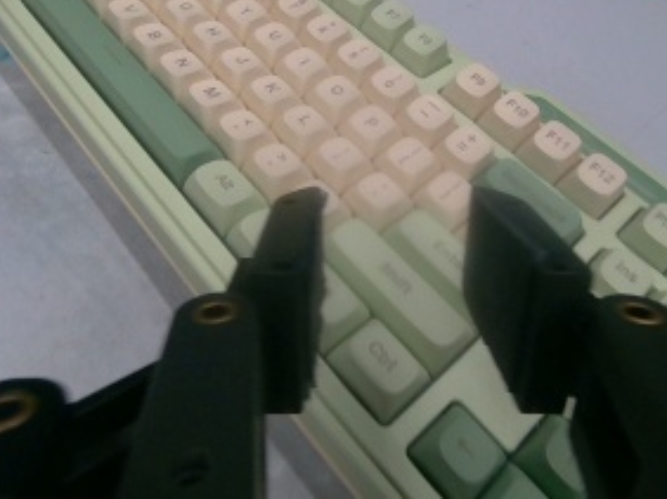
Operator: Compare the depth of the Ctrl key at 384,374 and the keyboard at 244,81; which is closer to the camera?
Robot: the Ctrl key
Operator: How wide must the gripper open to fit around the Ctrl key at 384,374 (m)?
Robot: 0.022 m
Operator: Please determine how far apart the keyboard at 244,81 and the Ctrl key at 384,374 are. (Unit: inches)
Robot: 4.6 in
